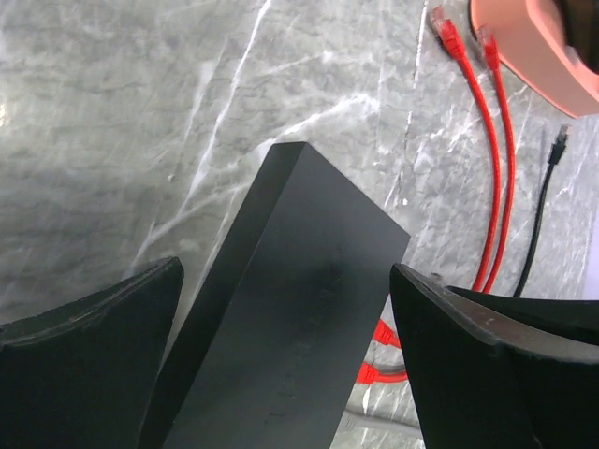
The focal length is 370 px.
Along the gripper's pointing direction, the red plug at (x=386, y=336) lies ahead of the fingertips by 13mm.
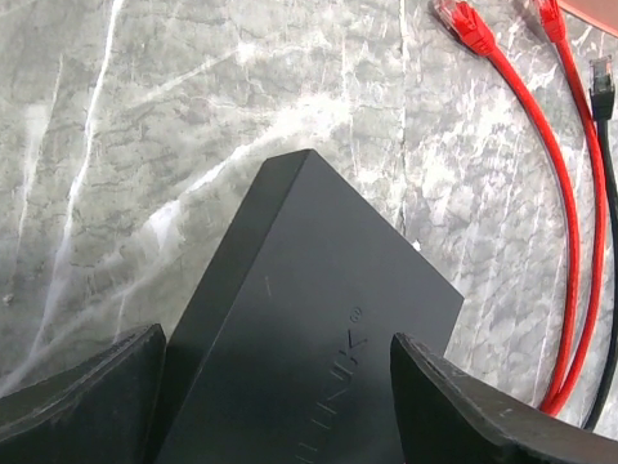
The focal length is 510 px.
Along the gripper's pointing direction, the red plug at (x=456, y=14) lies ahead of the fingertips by 160mm.
